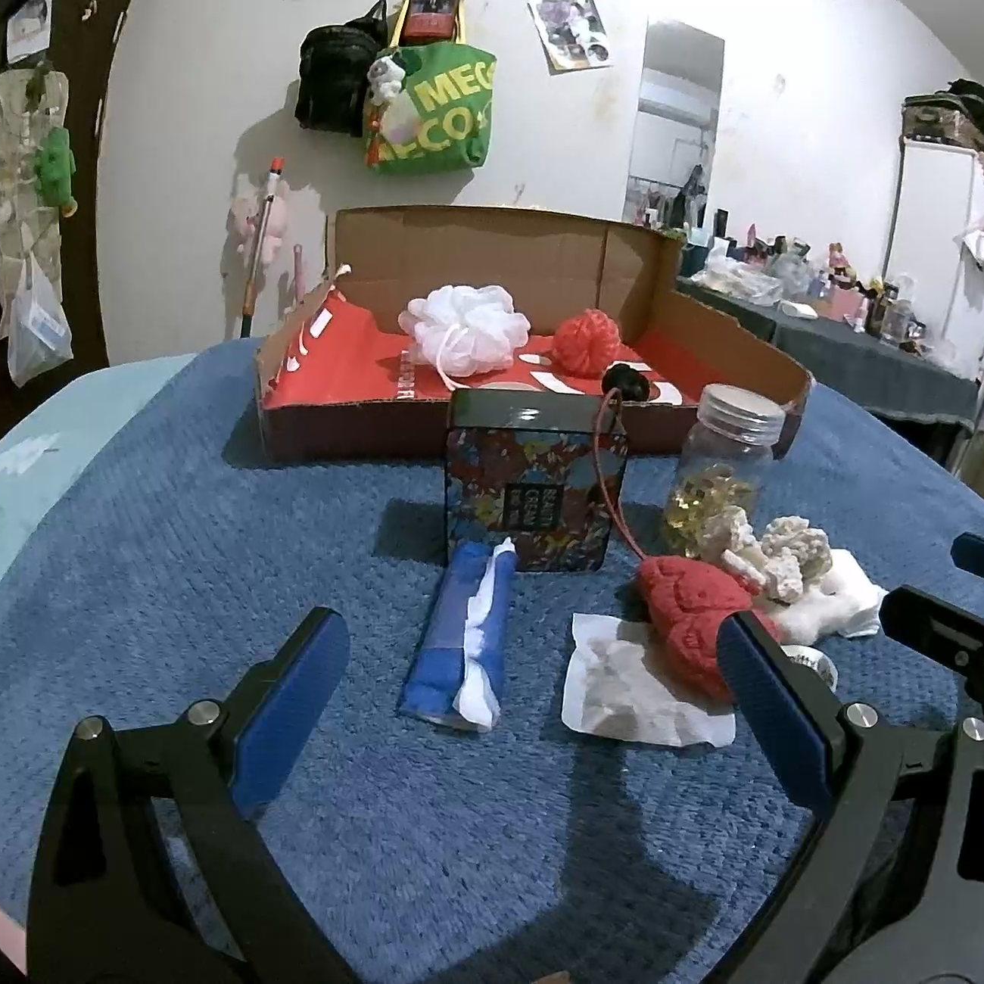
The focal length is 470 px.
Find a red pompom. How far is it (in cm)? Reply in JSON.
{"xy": [586, 347], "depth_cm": 37.9}
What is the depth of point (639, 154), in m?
1.15
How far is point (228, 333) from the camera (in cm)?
117.3
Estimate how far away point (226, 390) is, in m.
0.32
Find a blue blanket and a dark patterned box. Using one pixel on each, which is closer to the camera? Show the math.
Blue blanket: at (531, 848), depth: about 9.7 cm
Dark patterned box: at (518, 453), depth: about 16.5 cm
Comparison: 9.7 < 16.5
Closer to the camera: blue blanket
